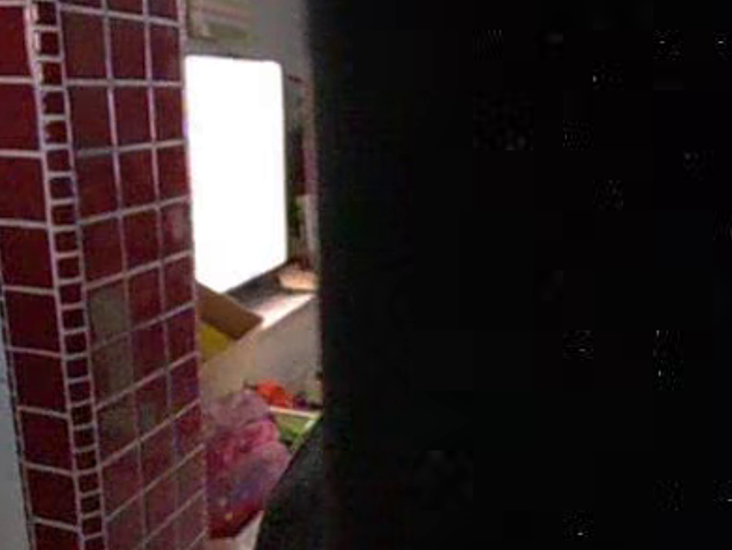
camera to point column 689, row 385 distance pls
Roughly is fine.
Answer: 2 in.
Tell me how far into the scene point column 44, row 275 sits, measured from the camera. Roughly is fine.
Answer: 21 in.
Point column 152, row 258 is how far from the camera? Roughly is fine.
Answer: 25 in.
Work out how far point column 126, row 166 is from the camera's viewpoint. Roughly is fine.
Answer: 23 in.
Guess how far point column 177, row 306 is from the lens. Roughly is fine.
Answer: 27 in.
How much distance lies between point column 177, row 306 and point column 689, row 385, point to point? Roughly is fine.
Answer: 26 in.
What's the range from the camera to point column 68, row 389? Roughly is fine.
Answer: 22 in.
